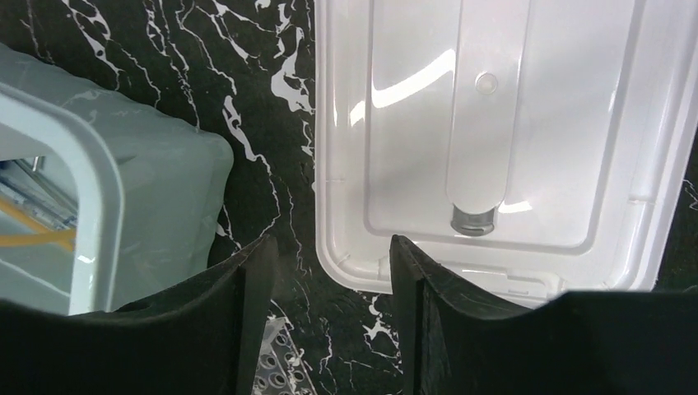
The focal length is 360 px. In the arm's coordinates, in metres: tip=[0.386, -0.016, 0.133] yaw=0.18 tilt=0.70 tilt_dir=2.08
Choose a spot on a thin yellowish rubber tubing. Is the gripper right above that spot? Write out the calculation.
Thin yellowish rubber tubing: at (49, 236)
Spot straight below the gripper: (378, 191)
Offset right in the picture ≈ -0.319 m
Offset up in the picture ≈ -0.059 m
Picture right, in the arm's axes = (cos(yaw), sin(yaw)) = (cos(0.18), sin(0.18)) = (0.984, 0.179)
Picture up, in the arm's axes = (-sin(yaw), cos(yaw)) = (-0.179, 0.984)
Move = offset right × picture right + offset up × picture up = -0.319 × (0.984, 0.179) + (-0.059) × (-0.179, 0.984) = (-0.303, -0.115) m
Goal = tip + move = (0.386, -0.016) + (-0.303, -0.115) = (0.083, -0.131) m
Length of the move = √((-0.303)² + (-0.115)²) = 0.324 m
Lined up (within 0.02 m)? 0.324 ≥ 0.02, so no
